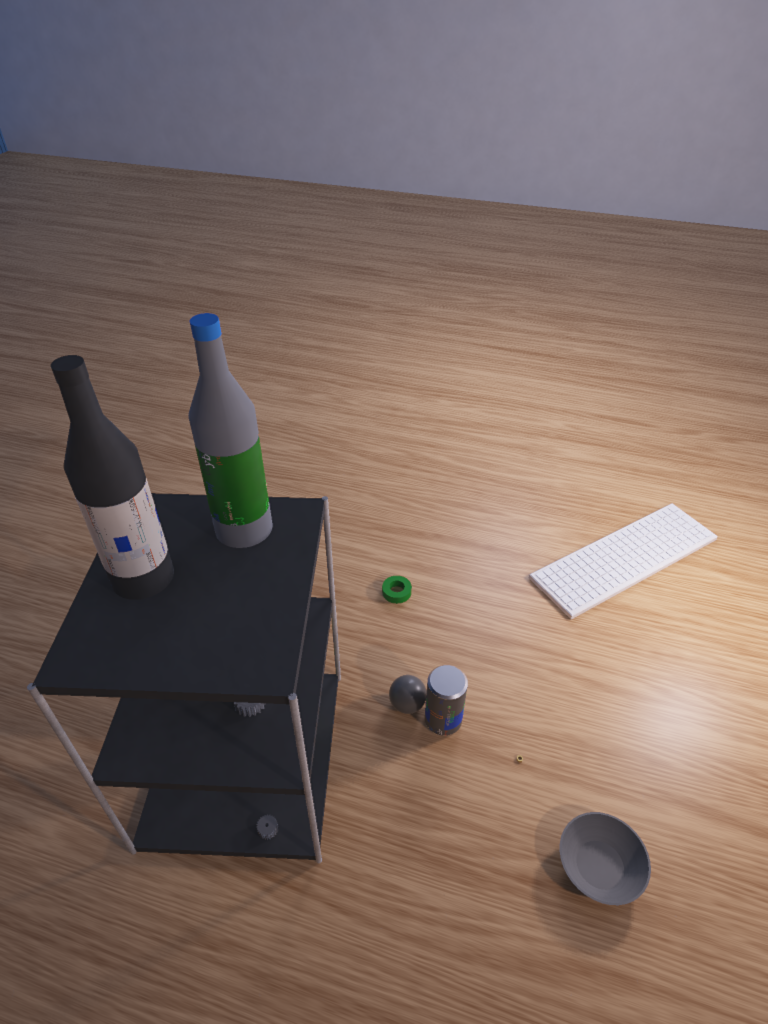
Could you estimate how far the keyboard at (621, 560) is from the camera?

1.46 m.

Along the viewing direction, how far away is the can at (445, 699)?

1.10 m.

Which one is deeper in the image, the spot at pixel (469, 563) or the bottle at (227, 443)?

The spot at pixel (469, 563).

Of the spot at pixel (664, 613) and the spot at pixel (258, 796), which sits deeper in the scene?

The spot at pixel (664, 613).

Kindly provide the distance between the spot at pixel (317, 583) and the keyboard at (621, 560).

0.65 m.

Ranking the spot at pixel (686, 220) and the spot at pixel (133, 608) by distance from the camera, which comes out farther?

The spot at pixel (686, 220).

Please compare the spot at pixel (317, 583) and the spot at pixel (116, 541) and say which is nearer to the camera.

The spot at pixel (116, 541).

